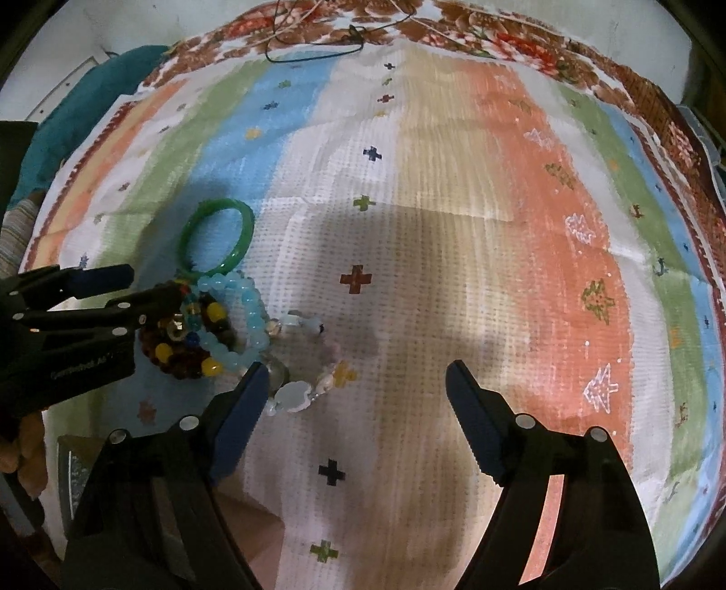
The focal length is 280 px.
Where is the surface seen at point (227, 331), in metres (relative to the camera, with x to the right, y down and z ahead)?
(-0.088, 0.023, 0.165)

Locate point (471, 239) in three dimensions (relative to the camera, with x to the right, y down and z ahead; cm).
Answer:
(7.6, -3.9, 18.1)

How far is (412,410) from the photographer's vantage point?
14.2 cm

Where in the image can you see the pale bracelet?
(292,395)

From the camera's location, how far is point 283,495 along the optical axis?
0.413ft

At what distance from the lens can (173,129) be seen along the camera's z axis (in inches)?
11.03

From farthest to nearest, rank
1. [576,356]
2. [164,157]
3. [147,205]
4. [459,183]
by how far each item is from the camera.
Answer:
[164,157] → [147,205] → [459,183] → [576,356]

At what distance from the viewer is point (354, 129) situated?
0.225 meters

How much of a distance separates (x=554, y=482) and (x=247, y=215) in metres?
0.292

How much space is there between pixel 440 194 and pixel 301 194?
0.351ft

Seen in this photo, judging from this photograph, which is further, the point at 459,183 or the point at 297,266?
the point at 459,183

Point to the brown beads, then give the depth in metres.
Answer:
[181,354], 0.149 metres

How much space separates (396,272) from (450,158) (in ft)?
0.412

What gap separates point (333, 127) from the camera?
229 millimetres

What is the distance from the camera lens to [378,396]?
0.146 m

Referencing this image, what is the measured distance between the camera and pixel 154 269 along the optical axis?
0.192 m

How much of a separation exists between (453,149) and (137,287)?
0.309 metres

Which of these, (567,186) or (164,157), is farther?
(164,157)

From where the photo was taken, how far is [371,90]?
27.2 cm
